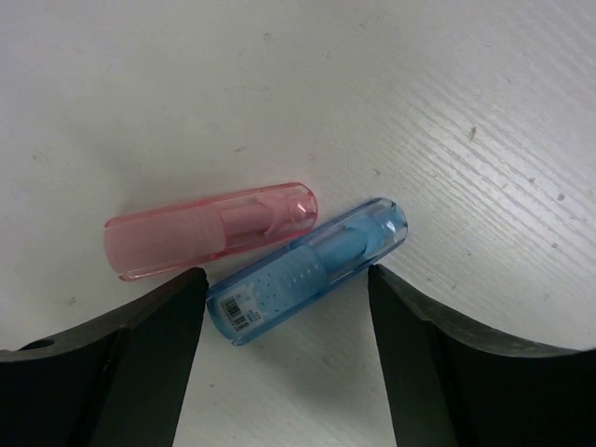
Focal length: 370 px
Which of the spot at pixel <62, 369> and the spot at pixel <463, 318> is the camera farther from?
Farther: the spot at pixel <463, 318>
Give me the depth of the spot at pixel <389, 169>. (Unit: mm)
About 146 millimetres from the camera.
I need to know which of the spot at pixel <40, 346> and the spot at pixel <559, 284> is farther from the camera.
That would be the spot at pixel <559, 284>.
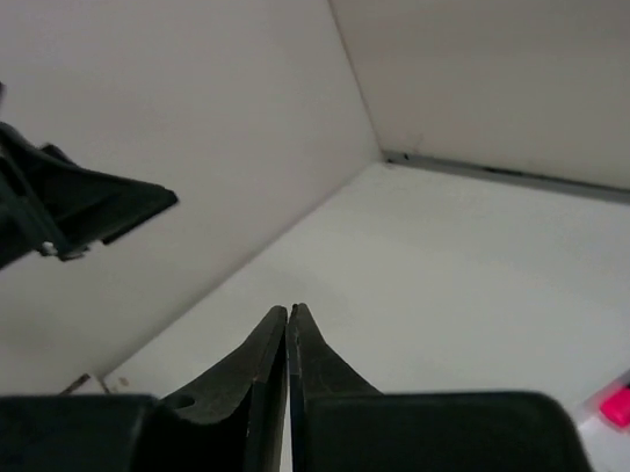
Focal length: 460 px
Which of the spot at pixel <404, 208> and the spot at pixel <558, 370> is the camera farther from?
Farther: the spot at pixel <404, 208>
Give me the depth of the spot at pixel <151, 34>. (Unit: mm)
About 700 millimetres from the camera.
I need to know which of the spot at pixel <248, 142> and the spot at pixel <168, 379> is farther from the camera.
That would be the spot at pixel <248, 142>.
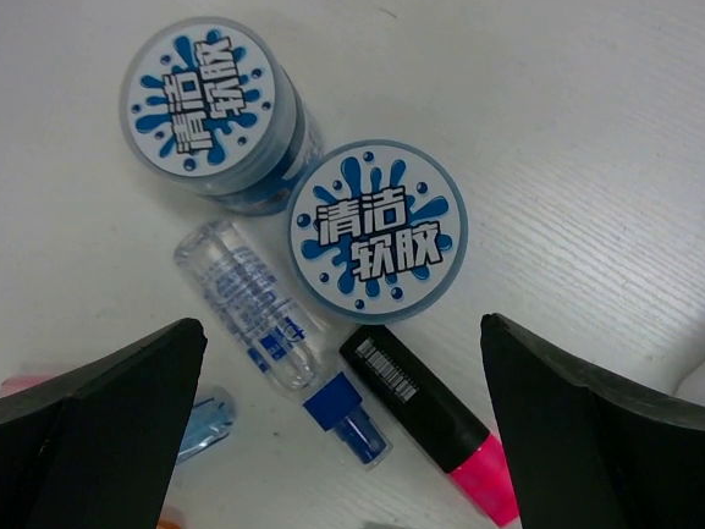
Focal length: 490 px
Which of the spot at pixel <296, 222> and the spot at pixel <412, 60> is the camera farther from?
Farther: the spot at pixel <412, 60>
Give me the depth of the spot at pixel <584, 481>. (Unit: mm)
About 82 millimetres from the camera.
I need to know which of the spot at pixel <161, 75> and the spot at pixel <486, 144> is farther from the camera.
That would be the spot at pixel <486, 144>.
